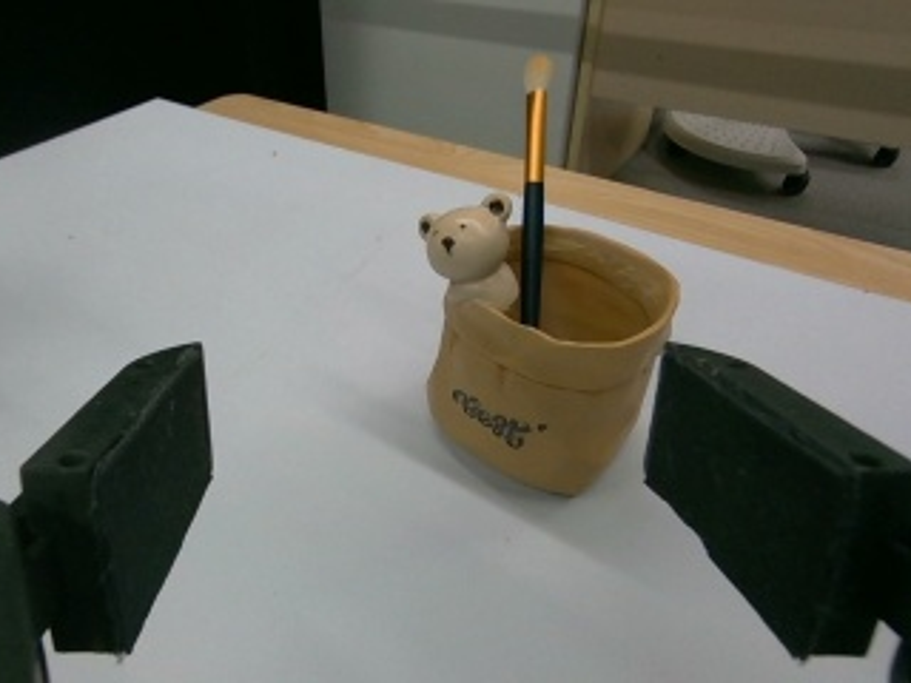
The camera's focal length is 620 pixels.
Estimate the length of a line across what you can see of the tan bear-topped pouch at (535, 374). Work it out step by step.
Actual span ≈ 9.5 cm
Endpoints: (500, 467), (590, 233)
Span in pixels = √((590 - 500)² + (467 - 233)²) = 251 px
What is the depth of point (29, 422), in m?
0.28
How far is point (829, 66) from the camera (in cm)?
112.4
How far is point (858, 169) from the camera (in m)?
1.73
